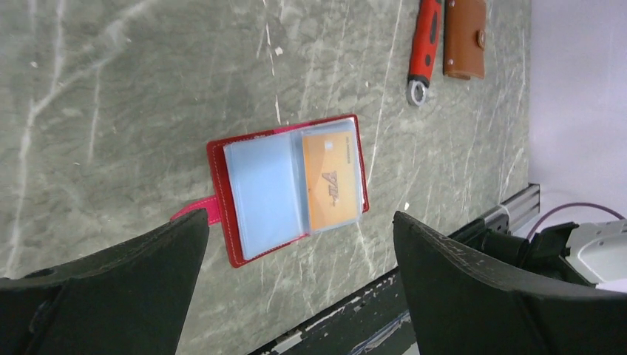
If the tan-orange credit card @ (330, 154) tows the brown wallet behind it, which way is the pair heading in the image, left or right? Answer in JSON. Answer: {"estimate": "left"}
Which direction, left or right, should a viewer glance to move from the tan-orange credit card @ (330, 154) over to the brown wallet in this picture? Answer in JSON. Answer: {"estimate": "right"}
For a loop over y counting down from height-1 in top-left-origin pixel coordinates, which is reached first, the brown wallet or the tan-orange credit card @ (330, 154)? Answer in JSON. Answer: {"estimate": "the tan-orange credit card"}
